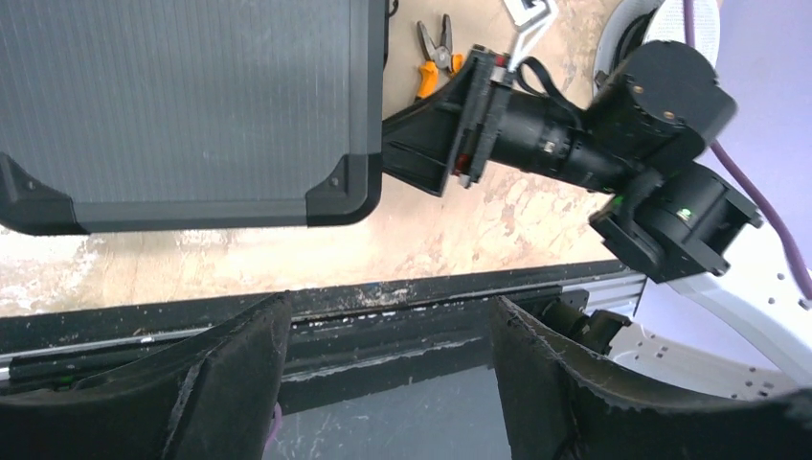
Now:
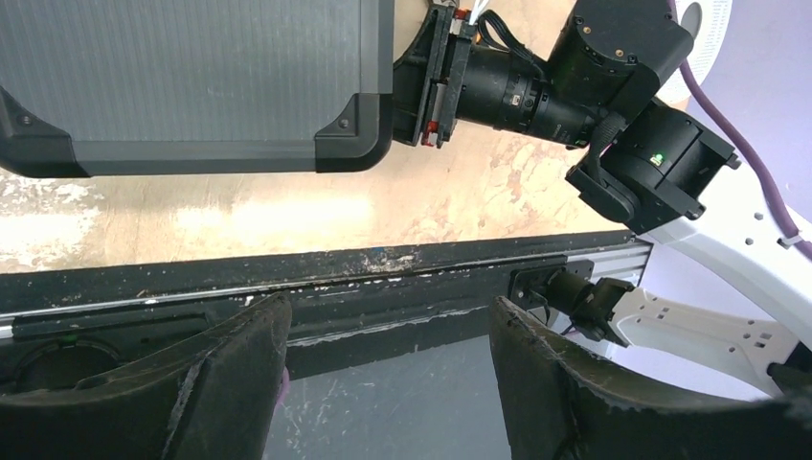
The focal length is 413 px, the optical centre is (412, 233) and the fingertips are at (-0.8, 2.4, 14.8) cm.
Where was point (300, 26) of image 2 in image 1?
[293, 94]
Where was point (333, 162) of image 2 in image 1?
[324, 218]
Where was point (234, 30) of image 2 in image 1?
[229, 99]
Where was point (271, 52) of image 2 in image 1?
[264, 118]
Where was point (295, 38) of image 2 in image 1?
[287, 106]
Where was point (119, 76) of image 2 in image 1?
[119, 143]
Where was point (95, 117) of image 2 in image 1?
[96, 181]
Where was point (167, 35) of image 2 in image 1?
[166, 106]
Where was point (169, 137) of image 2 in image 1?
[166, 198]
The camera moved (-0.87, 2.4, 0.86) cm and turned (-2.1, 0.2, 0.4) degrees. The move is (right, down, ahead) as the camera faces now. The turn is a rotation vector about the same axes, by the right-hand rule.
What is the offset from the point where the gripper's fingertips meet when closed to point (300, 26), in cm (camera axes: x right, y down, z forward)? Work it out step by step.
In image 1: (293, 94)
Lens distortion: small
Without the rotation = (293, 94) rotated by (2.1, -0.2, -0.4) degrees = (289, 78)
Shift in y = 78 − 26 = 52 px
Pixels from centre = 78 − 233 = -155 px
Depth = (focal length × move down − pixels from centre × move ahead) ÷ shift = (413 × 2.4 − (-155) × 0.86) ÷ 52 = (991.2 − (-133.3)) ÷ 52 = 1124.5 ÷ 52 = 21.6 cm
Right of the camera = (x − centre x) × depth ÷ focal length = (300 − 412) × 21.6 ÷ 413 = -5.9 cm
Down from the camera = (y − centre y) × depth ÷ focal length = (26 − 233) × 21.6 ÷ 413 = -10.8 cm
Offset = (right, down, depth) − fingertips = (-5.9, -10.8, 21.6) − (-0.8, 2.4, 14.8) = (-5.1, -13.2, 6.8) cm
Between the fingers? no
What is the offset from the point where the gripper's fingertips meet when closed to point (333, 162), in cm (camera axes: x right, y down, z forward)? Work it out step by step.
In image 1: (324, 218)
Lens distortion: small
Without the rotation = (324, 218) rotated by (2.1, -0.2, -0.4) degrees = (322, 203)
Shift in y = 203 − 162 = 41 px
Pixels from centre = 203 − 233 = -30 px
Depth = (focal length × move down − pixels from centre × move ahead) ÷ shift = (413 × 2.4 − (-30) × 0.86) ÷ 41 = (991.2 − (-25.8)) ÷ 41 = 1017 ÷ 41 = 24.8 cm
Right of the camera = (x − centre x) × depth ÷ focal length = (333 − 412) × 24.8 ÷ 413 = -4.7 cm
Down from the camera = (y − centre y) × depth ÷ focal length = (162 − 233) × 24.8 ÷ 413 = -4.3 cm
Offset = (right, down, depth) − fingertips = (-4.7, -4.3, 24.8) − (-0.8, 2.4, 14.8) = (-3.9, -6.7, 10.0) cm
Between the fingers? no
